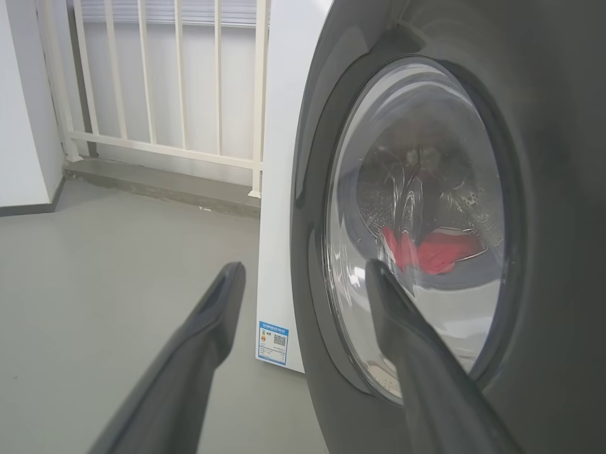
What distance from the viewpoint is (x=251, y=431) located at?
57.1 centimetres

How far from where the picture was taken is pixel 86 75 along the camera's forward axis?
1493mm

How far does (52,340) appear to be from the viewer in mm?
722

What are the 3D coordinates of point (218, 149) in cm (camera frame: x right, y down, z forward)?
(-39.7, -36.5, 147.4)

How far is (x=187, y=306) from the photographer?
89.2 cm

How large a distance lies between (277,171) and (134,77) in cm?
134.9

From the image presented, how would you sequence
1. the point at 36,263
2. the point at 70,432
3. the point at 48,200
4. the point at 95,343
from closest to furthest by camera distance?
the point at 70,432 < the point at 95,343 < the point at 36,263 < the point at 48,200

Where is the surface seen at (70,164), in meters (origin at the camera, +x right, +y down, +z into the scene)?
(-1.286, -0.348, 1.695)

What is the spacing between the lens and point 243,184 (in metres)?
1.638

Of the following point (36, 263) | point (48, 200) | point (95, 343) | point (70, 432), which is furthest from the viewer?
point (48, 200)

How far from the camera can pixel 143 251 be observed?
3.814 ft

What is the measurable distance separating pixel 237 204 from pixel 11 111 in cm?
95.3

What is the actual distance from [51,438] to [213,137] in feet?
4.140

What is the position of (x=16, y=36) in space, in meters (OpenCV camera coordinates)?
(-1.081, -0.724, 1.138)

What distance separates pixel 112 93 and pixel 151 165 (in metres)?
0.383

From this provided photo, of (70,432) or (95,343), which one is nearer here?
(70,432)

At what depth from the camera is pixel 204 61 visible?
1.344m

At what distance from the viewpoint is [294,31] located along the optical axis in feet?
1.454

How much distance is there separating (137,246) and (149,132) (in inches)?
25.79

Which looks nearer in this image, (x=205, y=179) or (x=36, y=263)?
(x=36, y=263)

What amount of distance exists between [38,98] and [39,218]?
0.521 metres

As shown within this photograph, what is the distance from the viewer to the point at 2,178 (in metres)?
1.254

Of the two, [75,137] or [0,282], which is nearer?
[0,282]
